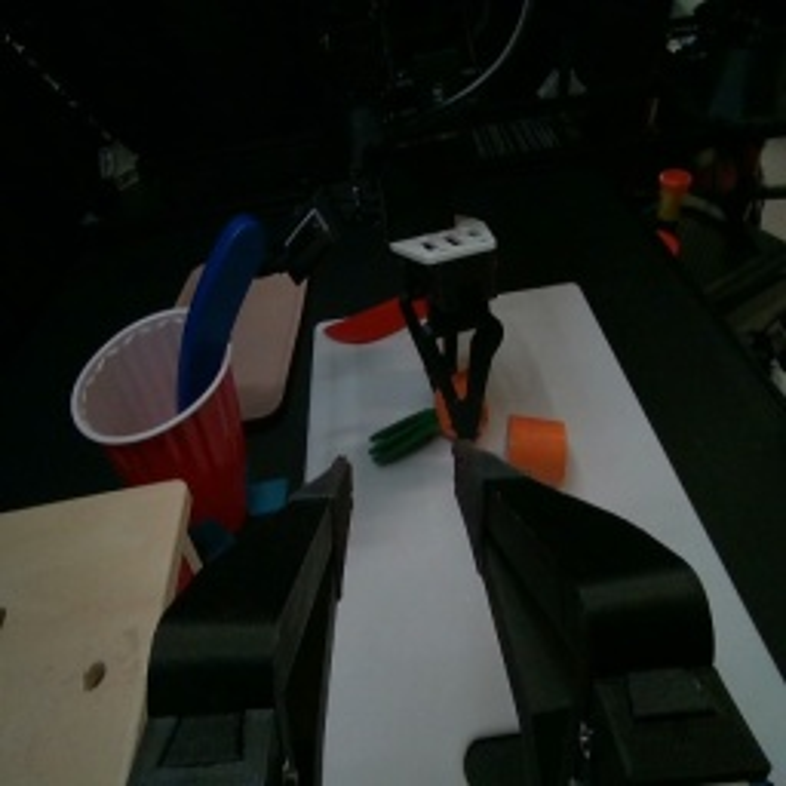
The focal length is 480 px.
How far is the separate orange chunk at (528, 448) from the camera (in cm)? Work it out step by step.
True size ~ 4.4 cm
Opposite edges: (506, 445), (570, 455)
Apparent size = sqrt((570 - 506)**2 + (455 - 445)**2) = 65 px
Distance from the camera = focal length * true size / apparent size = 480 * 4.4 / 65 = 32.5 cm
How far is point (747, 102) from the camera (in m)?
0.665
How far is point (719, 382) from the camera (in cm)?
39.5
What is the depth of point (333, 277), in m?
0.541
